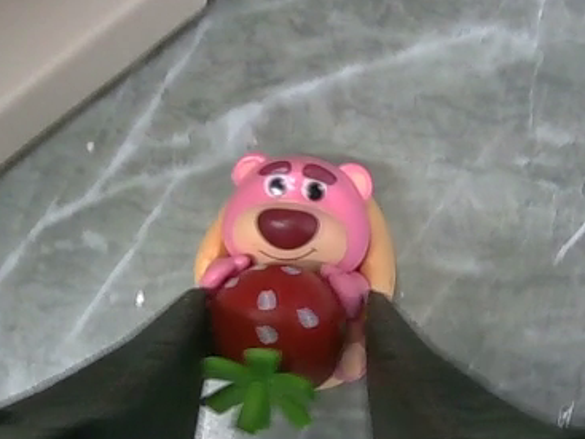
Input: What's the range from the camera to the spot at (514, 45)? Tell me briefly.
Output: Estimated at 18.4 cm.
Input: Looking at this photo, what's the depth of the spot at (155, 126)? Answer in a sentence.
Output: It's roughly 19.5 cm from the lens.
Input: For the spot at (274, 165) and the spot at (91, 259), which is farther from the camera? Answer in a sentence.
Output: The spot at (91, 259) lies farther out.
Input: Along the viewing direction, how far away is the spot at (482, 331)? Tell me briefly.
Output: Depth: 17.3 cm.
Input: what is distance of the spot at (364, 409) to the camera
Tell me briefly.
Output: Around 17.4 cm.
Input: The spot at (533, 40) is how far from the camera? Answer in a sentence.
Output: Its depth is about 18.3 cm.
